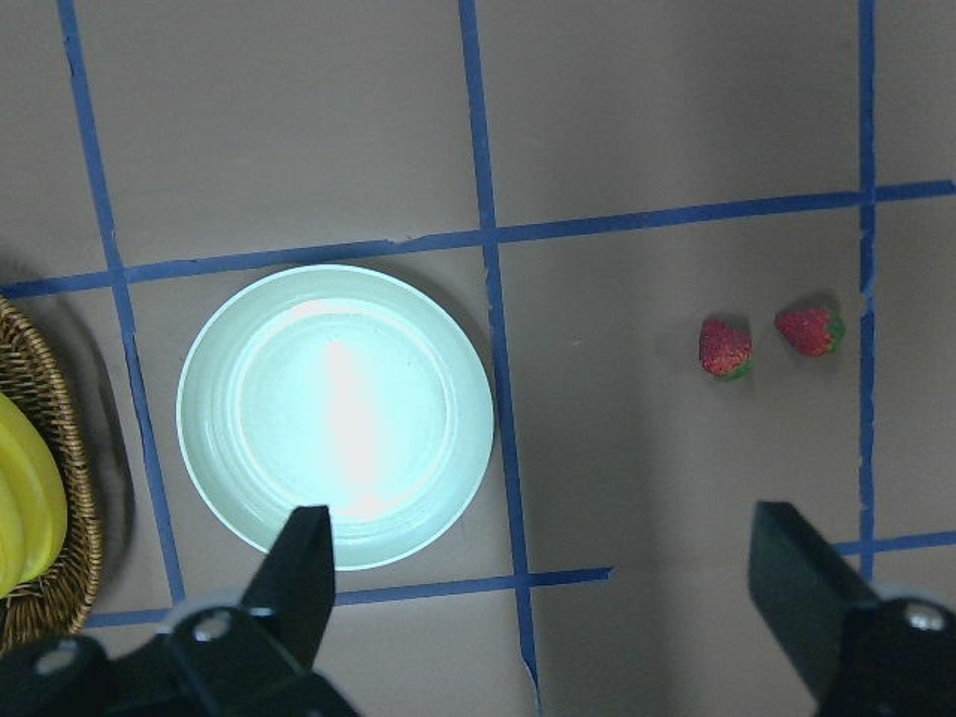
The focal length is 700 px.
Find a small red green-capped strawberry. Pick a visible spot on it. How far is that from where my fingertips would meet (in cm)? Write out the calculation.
Where the fingertips would meet: pixel (540, 525), depth ≈ 15.9 cm
Small red green-capped strawberry: pixel (725, 344), depth ≈ 43.1 cm
Ahead = object depth - fingertip depth = 43.1 - 15.9 = 27.2 cm
Right of the fingertips ≈ 13.4 cm
Down from the fingertips ≈ -4.6 cm
Distance = √(ahead² + right² + down²) = √(27.2² + 13.4² + (-4.6)²) = 30.7 cm
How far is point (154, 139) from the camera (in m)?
0.429
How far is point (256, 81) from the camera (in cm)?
42.3
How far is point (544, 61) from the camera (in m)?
0.422
